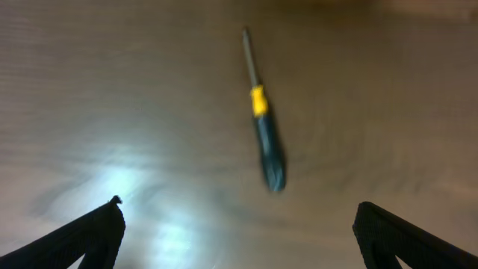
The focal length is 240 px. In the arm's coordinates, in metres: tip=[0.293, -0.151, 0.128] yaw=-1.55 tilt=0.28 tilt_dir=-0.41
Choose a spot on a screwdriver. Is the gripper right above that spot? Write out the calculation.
Screwdriver: pixel (272, 161)
Where the gripper would land: (220, 144)
Gap right in the image ≈ 0.048 m
Gap up in the image ≈ -0.014 m
Image right, in the arm's axes = (cos(yaw), sin(yaw)) = (cos(-1.55), sin(-1.55)) = (0.021, -1.000)
Image up, in the arm's axes = (-sin(yaw), cos(yaw)) = (1.000, 0.021)
Move = gap right × image right + gap up × image up = 0.048 × (0.021, -1.000) + (-0.014) × (1.000, 0.021) = (-0.013, -0.048) m
Target = tip + move = (0.293, -0.151) + (-0.013, -0.048) = (0.280, -0.199) m
Distance to move = √((-0.013)² + (-0.048)²) = 0.050 m
Lined up (within 0.02 m)? 0.050 ≥ 0.02, so no
